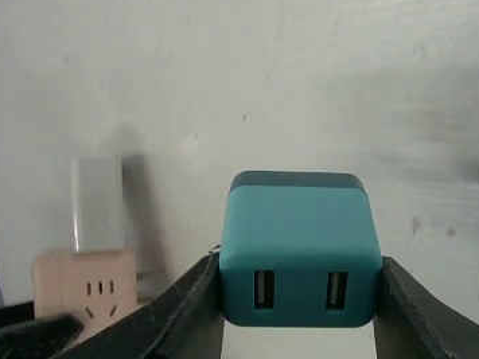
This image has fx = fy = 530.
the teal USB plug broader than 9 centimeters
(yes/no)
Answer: No.
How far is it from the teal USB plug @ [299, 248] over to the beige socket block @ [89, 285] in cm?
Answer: 22.6 centimeters.
